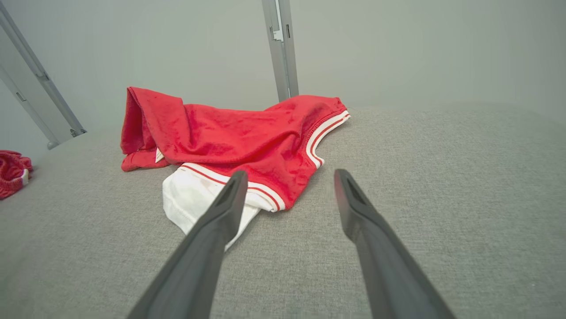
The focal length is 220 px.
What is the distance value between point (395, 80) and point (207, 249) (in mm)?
753

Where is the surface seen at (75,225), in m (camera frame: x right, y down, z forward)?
(-0.254, 0.083, 0.256)

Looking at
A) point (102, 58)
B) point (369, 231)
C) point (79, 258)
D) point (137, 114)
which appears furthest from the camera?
point (102, 58)

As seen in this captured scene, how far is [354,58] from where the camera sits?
0.652 m

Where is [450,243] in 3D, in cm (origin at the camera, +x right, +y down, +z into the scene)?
(13.9, 7.1, 17.6)

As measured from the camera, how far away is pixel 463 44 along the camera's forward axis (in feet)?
1.889

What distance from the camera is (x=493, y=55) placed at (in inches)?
22.54

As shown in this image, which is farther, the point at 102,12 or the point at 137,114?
the point at 102,12

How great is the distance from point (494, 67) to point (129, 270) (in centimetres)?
91.3

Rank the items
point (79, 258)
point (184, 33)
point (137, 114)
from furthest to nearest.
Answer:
point (184, 33) > point (137, 114) > point (79, 258)

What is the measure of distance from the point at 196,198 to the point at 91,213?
0.527 ft

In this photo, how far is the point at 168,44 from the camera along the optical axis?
71.6 centimetres

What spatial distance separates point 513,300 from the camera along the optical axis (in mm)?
139

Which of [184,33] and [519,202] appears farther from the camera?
[184,33]

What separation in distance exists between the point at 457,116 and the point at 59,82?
135.9cm

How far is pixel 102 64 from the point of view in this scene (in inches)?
31.30

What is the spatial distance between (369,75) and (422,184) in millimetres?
539

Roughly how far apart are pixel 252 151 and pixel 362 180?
5.37 inches

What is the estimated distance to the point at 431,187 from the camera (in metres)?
0.226

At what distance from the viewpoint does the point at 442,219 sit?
0.635 feet

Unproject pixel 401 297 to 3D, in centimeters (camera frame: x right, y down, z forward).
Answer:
(3.1, 3.7, 5.6)

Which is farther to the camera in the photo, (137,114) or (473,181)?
(137,114)

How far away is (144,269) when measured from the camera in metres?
0.198
